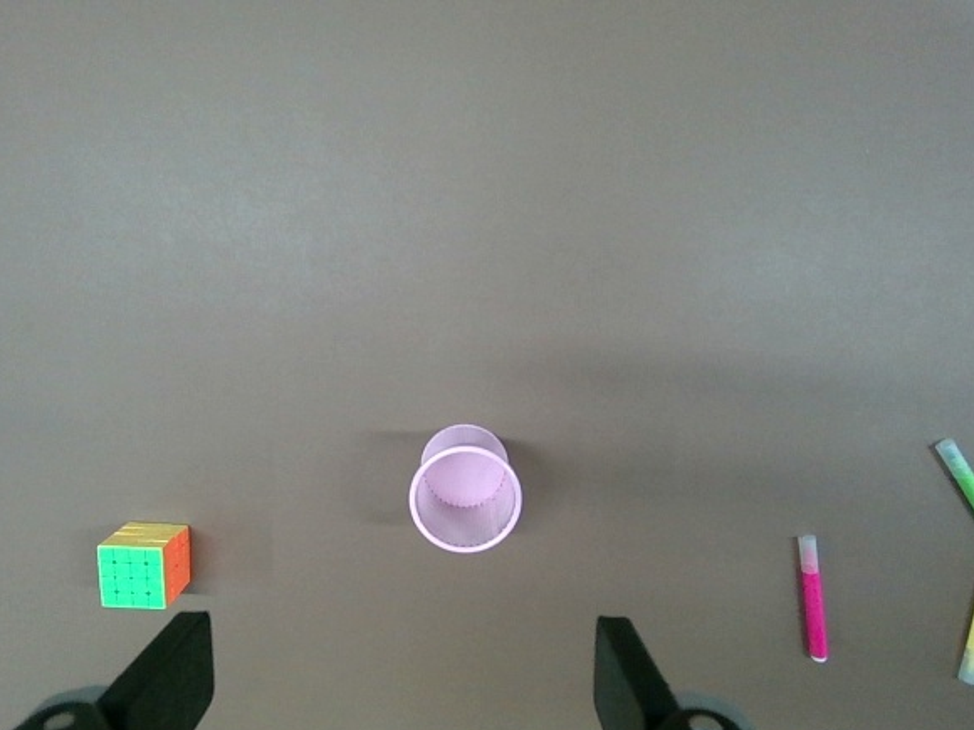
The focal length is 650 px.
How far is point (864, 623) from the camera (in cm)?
64.4
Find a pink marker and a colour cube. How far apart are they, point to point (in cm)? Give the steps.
Pink marker: at (806, 544), depth ≈ 62.7 cm
Colour cube: at (143, 563), depth ≈ 57.9 cm
Gap across the image ≈ 62.1 cm
Depth gap = 62.7 - 57.9 = 4.8 cm
Distance = √(gap across the image² + depth gap²) = √(62.1² + 4.8²) = 62.3 cm
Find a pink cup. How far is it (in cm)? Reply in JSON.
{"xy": [464, 487], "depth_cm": 61.5}
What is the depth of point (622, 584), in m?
0.640
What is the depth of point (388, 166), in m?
0.572
